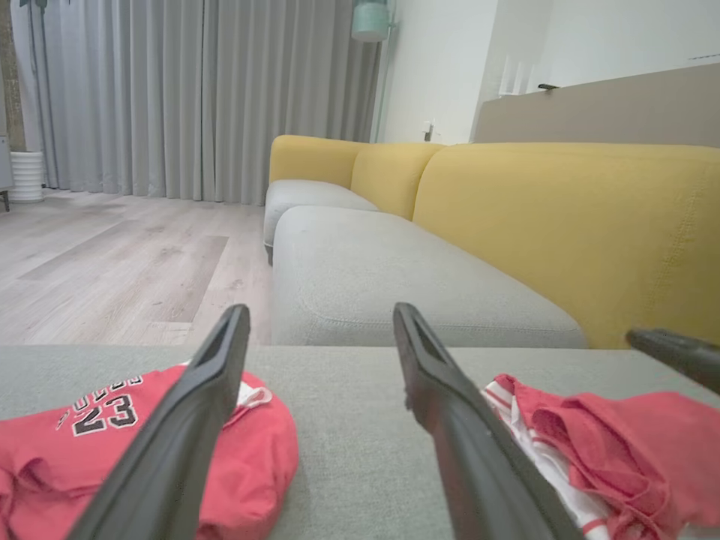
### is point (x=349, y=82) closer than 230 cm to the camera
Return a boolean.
False

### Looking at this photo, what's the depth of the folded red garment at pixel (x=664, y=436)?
That's 25.1 cm.

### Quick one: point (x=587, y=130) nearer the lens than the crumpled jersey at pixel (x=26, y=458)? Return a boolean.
False

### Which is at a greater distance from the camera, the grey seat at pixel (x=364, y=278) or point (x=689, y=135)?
I'd go with point (x=689, y=135).

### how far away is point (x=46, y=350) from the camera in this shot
It's roughly 34.3 cm from the lens.

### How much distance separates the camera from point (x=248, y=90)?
322.0 cm or so.

